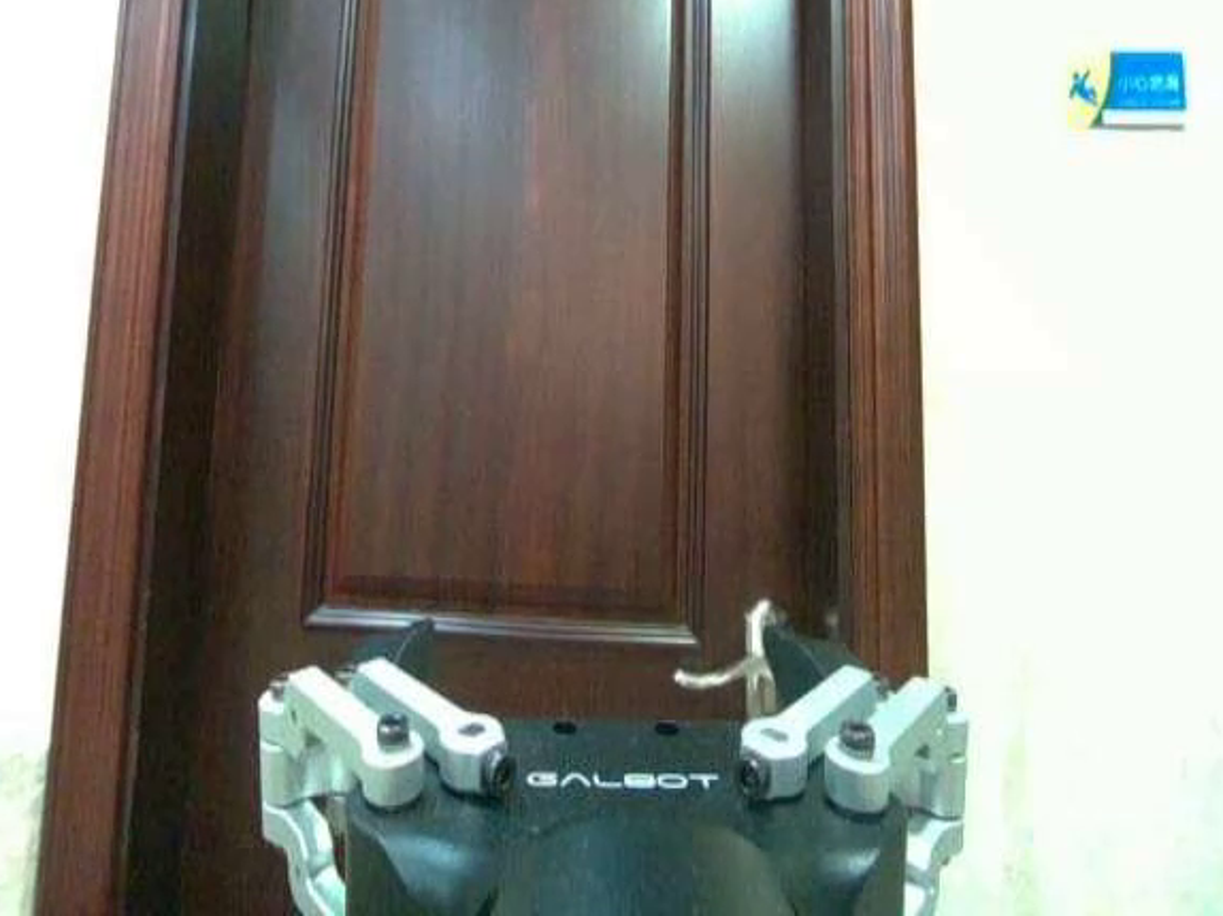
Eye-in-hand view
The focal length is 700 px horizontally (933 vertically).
The estimated length of the small blue-yellow sticker is 11 cm.
The z-distance from the camera to the small blue-yellow sticker is 69 cm.
